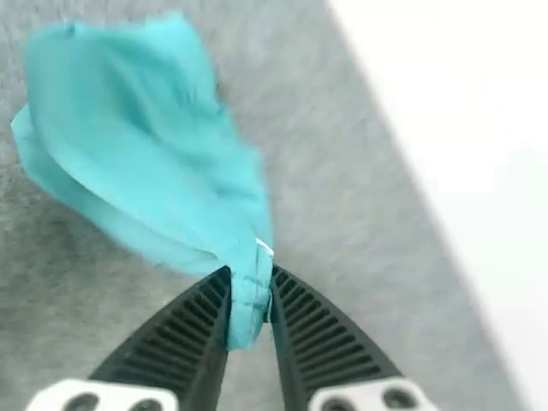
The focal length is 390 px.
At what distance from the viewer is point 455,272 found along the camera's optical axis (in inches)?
18.49

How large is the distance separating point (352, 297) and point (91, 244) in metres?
0.249

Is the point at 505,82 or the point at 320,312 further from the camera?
the point at 505,82

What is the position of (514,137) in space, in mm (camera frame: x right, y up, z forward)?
(238, 71, 399)

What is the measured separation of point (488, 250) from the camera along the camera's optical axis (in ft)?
1.519

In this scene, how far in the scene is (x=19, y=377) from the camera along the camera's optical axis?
26.6cm

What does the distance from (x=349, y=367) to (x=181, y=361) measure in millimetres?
38

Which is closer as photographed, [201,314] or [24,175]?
[201,314]

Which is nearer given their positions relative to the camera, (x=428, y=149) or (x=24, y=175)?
(x=24, y=175)

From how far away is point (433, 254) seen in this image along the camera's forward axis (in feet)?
1.501

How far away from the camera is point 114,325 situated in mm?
297

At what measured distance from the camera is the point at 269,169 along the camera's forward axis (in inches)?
14.80

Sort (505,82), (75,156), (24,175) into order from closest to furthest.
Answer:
(75,156) < (24,175) < (505,82)

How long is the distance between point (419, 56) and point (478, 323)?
32.5 cm

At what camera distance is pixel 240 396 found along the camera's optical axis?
1.083ft

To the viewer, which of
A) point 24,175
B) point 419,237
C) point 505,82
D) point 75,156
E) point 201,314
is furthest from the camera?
point 419,237

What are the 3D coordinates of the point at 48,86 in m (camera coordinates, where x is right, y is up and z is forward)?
(-0.144, 0.073, 0.237)

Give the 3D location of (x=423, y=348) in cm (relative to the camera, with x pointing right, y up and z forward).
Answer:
(15.6, -15.7, 42.9)

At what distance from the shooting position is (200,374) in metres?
0.085

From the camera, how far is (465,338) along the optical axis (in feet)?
1.511

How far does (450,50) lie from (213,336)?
0.407 m

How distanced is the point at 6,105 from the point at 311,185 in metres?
0.264

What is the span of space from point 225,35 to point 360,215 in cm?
22.8
